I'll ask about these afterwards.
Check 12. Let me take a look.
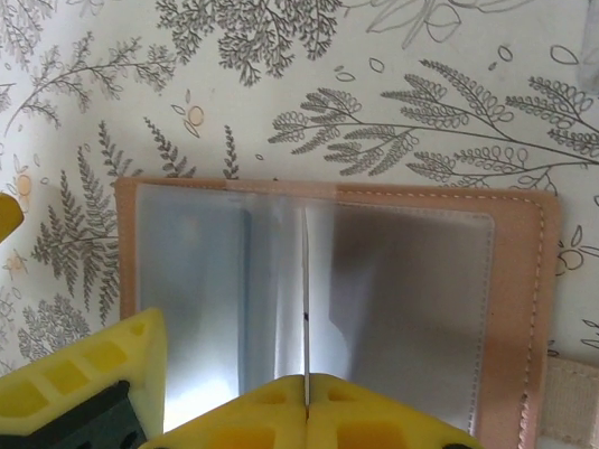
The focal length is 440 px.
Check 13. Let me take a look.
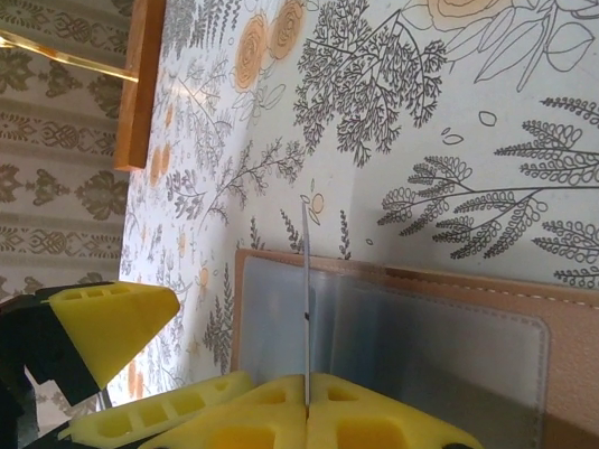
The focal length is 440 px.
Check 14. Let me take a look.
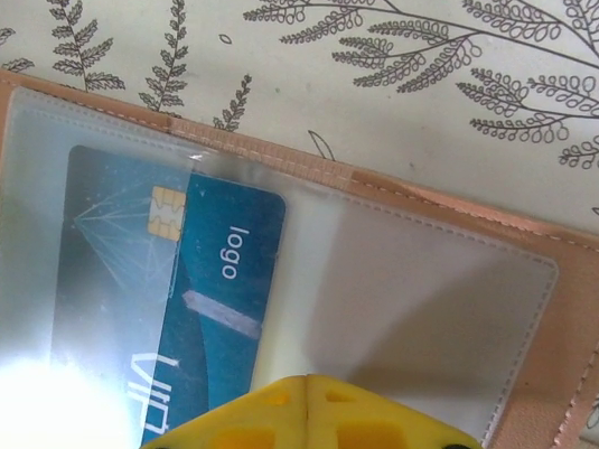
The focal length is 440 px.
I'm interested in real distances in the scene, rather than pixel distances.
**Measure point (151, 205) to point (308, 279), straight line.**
4.3 cm

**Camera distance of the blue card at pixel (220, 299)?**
10.5 cm

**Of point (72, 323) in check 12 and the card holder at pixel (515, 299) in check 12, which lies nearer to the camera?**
the card holder at pixel (515, 299) in check 12

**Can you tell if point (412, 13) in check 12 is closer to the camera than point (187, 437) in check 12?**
nope

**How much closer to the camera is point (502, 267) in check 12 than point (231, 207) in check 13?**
12.1 cm

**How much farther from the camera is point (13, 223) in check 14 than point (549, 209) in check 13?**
3.5 cm

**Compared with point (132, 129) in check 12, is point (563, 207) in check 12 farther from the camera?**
nope

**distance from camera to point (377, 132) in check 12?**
13.0 cm

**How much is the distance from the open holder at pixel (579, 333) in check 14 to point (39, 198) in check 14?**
13.4 cm

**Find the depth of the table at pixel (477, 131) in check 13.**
10.3 cm

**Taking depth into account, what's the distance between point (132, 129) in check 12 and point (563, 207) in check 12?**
16.0 cm

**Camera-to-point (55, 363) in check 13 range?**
21.8 cm

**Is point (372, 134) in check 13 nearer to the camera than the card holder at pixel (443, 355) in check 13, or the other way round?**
the card holder at pixel (443, 355) in check 13

